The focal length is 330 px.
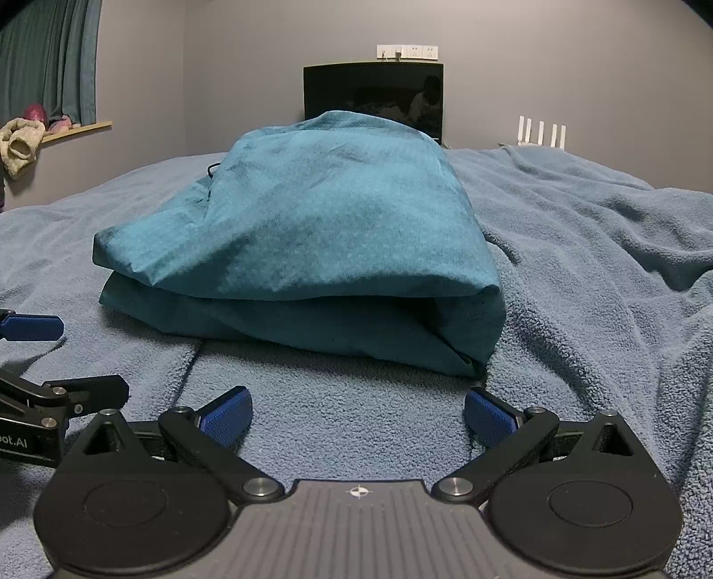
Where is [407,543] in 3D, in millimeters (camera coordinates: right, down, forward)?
(8, 37, 42)

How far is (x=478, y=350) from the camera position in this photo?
172 mm

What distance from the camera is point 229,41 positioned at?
64.65 inches

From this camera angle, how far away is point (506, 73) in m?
1.419

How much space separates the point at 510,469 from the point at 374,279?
11.0 centimetres

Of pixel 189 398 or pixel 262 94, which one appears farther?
pixel 262 94

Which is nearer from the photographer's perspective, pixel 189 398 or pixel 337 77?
pixel 189 398

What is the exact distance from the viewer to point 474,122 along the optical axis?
161.9cm

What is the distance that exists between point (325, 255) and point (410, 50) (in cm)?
203.1

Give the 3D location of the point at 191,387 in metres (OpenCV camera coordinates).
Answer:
(-0.100, 0.048, 0.176)

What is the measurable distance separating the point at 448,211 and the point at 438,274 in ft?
0.192

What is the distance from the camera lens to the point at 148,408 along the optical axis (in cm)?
15.3

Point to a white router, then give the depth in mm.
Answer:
(540, 134), 1532 mm

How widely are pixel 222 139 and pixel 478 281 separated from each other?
97.58 inches

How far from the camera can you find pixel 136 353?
19.0 centimetres

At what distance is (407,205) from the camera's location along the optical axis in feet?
0.577

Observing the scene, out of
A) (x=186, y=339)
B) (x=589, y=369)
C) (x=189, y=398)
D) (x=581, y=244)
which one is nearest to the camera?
(x=589, y=369)

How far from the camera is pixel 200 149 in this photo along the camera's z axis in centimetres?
210.8

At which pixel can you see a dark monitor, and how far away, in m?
[373, 96], 1.554 m
